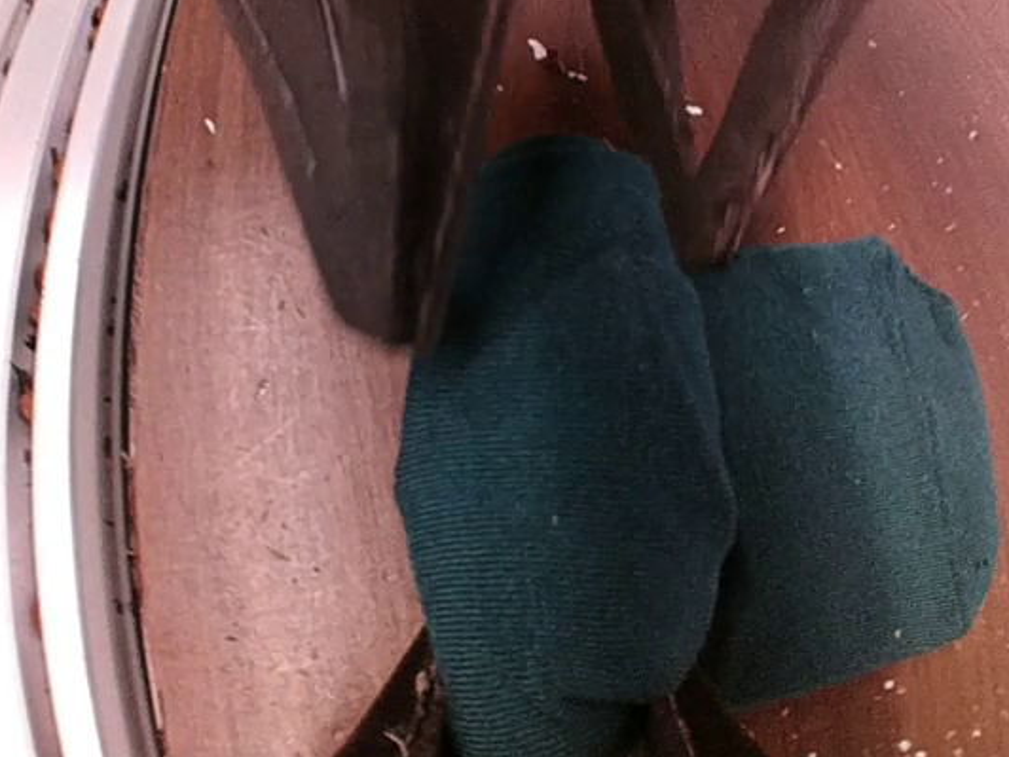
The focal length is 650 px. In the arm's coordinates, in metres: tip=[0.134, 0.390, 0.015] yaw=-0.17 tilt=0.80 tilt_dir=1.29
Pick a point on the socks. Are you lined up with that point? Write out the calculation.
Socks: pixel (566, 456)
Spot straight below the gripper: (546, 645)
Error right in the image ≈ -0.001 m
Error up in the image ≈ 0.026 m
Image right, in the arm's axes = (cos(yaw), sin(yaw)) = (cos(-0.17), sin(-0.17)) = (0.986, -0.169)
Image up, in the arm's axes = (-sin(yaw), cos(yaw)) = (0.169, 0.986)
Move = error right × image right + error up × image up = -0.001 × (0.986, -0.169) + 0.026 × (0.169, 0.986) = (0.003, 0.026) m
Goal = tip + move = (0.134, 0.390) + (0.003, 0.026) = (0.137, 0.416) m
Length of the move = √(0.003² + 0.026²) = 0.026 m
Lined up (within 0.02 m)? 0.026 ≥ 0.02, so no
